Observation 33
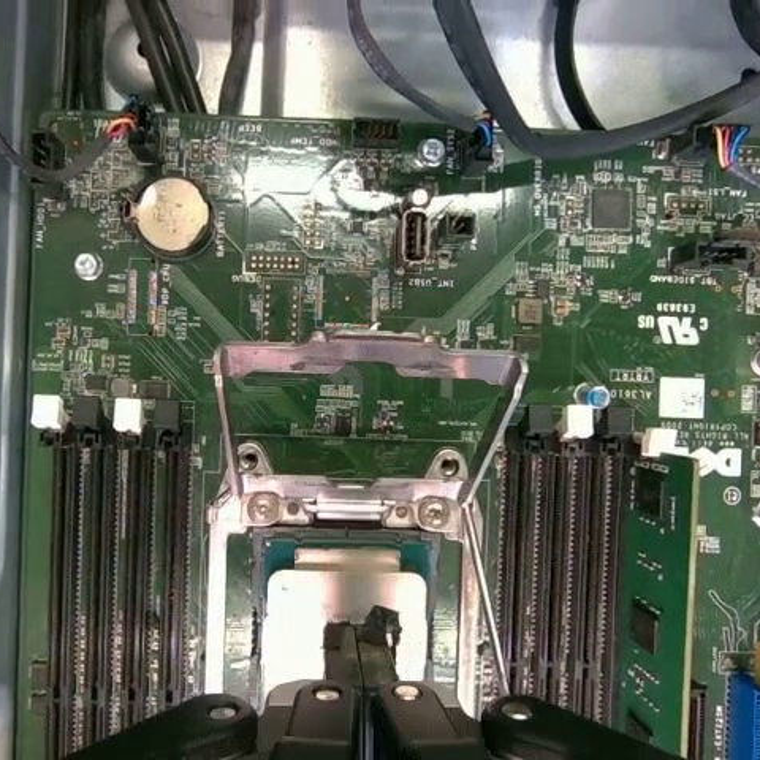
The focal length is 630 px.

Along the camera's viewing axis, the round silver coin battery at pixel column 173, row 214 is 6.7 in out.
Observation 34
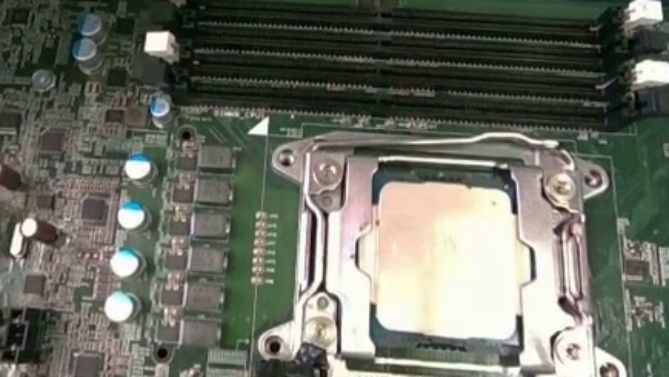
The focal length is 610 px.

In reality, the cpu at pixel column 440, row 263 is 1.7 in wide.
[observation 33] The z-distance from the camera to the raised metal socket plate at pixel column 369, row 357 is 6.6 in.
